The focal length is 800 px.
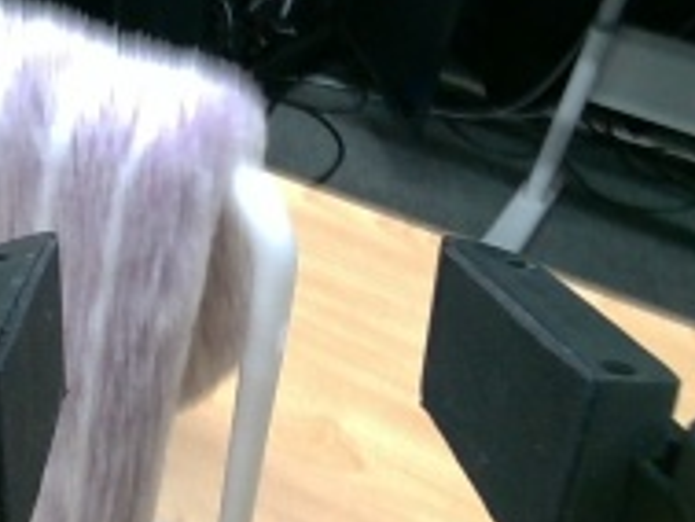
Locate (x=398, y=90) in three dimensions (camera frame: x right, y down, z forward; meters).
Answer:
(0.097, -0.353, 1.710)

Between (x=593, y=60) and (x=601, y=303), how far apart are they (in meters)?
1.203

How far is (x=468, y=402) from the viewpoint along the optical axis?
0.097 metres

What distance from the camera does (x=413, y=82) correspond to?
5.392ft

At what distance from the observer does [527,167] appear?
6.202 feet

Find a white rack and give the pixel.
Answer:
(255,439)

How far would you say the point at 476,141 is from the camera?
76.58 inches

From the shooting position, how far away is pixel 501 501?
0.090 meters

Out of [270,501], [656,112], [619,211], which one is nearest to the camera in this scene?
[270,501]

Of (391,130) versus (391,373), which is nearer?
(391,373)

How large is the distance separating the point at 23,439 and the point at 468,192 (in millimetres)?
1718

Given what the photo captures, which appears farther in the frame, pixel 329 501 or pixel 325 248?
pixel 325 248

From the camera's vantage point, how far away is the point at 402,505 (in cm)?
31.5

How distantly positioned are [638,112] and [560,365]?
1638 mm

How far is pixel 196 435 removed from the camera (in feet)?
1.049

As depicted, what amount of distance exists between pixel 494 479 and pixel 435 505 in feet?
0.780

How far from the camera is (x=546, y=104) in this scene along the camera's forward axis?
199.0 centimetres

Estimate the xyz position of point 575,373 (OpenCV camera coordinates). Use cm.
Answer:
(2.0, 1.0, 7.7)
